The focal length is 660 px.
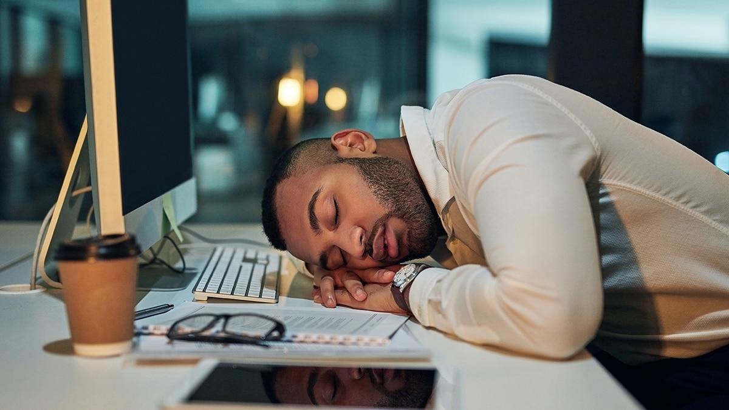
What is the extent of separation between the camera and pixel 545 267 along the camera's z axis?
0.83 m

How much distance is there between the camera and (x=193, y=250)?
173cm

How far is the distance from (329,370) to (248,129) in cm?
278

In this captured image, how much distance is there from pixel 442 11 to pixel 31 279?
8.08 feet

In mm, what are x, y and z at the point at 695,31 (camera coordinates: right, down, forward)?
(1268, -664, 2535)

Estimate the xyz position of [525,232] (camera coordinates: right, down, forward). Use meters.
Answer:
(0.21, 0.04, 0.85)

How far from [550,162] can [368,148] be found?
1.78 feet

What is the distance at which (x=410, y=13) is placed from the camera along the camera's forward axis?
3299mm

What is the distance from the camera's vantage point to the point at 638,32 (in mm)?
1875

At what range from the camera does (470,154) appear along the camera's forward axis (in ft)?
3.14

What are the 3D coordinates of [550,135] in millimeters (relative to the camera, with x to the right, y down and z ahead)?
(262, -98, 932)

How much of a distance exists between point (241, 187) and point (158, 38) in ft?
6.99

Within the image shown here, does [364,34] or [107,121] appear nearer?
[107,121]

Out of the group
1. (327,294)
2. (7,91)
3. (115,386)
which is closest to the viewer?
(115,386)

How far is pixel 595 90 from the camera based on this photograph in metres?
1.90

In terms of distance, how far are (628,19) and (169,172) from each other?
1327 mm

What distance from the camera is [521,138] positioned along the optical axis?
0.91 m

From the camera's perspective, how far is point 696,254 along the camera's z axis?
1.08 m

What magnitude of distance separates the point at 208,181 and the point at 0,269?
1.98m

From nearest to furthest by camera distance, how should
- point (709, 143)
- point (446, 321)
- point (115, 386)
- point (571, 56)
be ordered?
point (115, 386), point (446, 321), point (571, 56), point (709, 143)

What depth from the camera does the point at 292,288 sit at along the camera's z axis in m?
1.34

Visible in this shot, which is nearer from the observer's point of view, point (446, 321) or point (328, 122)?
point (446, 321)

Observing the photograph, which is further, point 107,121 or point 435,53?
point 435,53
